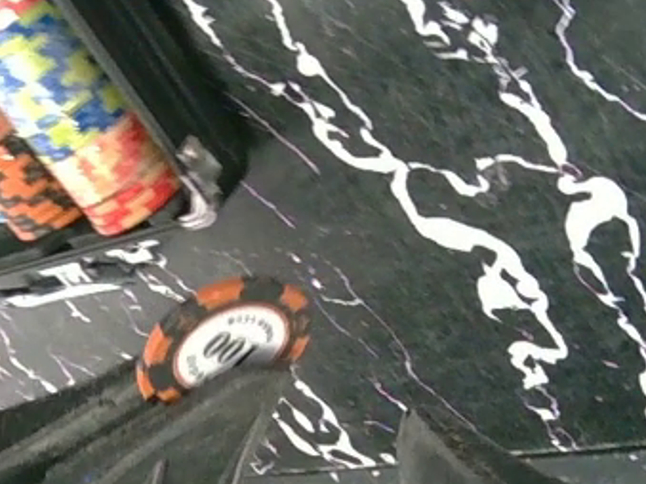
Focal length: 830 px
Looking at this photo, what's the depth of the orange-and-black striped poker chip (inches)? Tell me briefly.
7.0 in.
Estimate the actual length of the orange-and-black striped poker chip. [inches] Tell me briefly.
It measures roughly 1.5 in.
